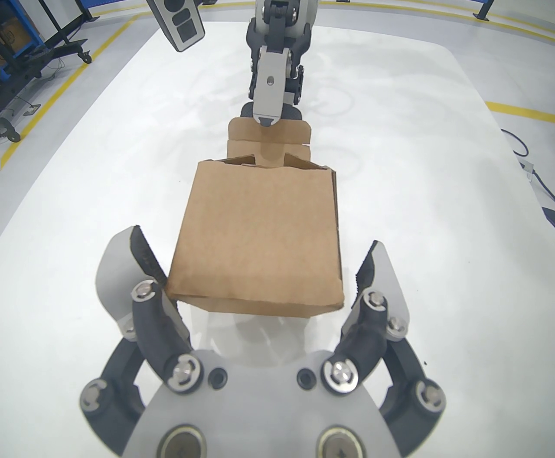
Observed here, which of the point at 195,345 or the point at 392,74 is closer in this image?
the point at 195,345

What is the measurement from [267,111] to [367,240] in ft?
0.462

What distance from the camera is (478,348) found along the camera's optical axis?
0.148 m

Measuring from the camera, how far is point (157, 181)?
0.731ft

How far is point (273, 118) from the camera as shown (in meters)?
0.156

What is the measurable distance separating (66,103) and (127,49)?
776mm

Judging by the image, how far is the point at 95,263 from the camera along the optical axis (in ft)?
0.600

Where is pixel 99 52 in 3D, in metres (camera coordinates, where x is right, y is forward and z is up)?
(-1.526, 1.729, 1.659)

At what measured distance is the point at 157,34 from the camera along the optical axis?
1.265 ft

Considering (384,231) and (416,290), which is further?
(384,231)

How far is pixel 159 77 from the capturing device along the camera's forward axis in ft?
1.027

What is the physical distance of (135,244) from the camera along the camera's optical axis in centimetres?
9.6

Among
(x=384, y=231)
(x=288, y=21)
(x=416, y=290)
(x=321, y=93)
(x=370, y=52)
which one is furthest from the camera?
(x=370, y=52)

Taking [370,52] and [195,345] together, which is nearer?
[195,345]

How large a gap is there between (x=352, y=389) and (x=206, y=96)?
0.348m

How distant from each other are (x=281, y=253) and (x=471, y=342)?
0.590 ft

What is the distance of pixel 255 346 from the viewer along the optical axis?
0.153m

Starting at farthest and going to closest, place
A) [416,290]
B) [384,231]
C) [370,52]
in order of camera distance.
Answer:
1. [370,52]
2. [384,231]
3. [416,290]

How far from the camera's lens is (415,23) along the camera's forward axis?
66.88 inches

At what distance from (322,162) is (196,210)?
174 mm

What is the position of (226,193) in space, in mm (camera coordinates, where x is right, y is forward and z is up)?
(-22, 115, 22)

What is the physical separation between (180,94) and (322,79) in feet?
0.706

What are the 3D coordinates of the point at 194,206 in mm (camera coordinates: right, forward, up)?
(-38, 112, 14)
